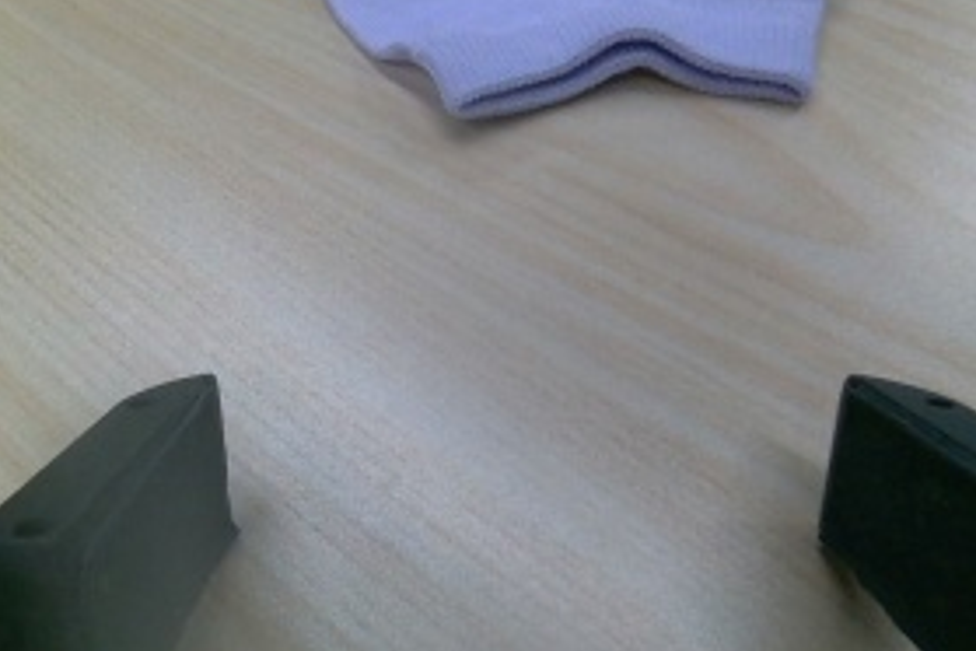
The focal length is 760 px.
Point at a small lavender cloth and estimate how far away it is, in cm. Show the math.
Location: (522, 26)
Opposite edges: (351, 36), (816, 36)
Apparent size = 816 − 351 = 465 px
Physical size ≈ 8.9 cm
Depth = focal length × physical size ÷ apparent size = 760 × 8.9 ÷ 465 = 14.5 cm
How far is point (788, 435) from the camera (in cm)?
10.8
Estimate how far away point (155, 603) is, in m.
0.07
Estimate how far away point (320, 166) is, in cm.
13.3
